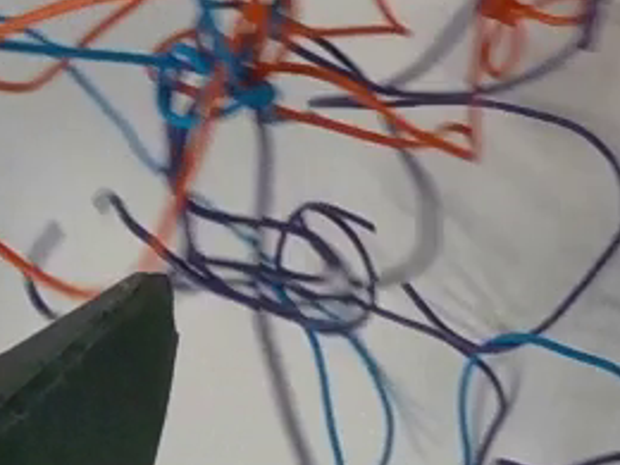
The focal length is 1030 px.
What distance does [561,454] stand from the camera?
0.753 ft

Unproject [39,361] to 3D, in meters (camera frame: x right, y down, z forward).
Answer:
(-0.027, 0.013, 0.110)

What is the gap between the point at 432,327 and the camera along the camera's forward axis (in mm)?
259

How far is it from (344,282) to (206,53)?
97 mm

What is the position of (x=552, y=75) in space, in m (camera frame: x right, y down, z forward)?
(0.056, -0.036, 0.232)

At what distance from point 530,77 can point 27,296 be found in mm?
251

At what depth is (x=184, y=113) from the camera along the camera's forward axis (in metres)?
0.342

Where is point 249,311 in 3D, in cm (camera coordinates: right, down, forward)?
(-1.7, 2.3, 31.4)

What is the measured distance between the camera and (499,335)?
0.243m

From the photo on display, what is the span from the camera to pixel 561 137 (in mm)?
230

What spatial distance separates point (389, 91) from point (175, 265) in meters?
0.108

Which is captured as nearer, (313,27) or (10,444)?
(10,444)

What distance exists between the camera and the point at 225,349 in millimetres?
323

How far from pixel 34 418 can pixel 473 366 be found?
0.164m

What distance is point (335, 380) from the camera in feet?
0.940

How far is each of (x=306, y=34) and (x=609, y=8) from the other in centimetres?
10.2

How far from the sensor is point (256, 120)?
1.028 feet

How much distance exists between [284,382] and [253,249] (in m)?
0.041

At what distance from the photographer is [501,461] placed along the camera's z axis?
0.796 feet
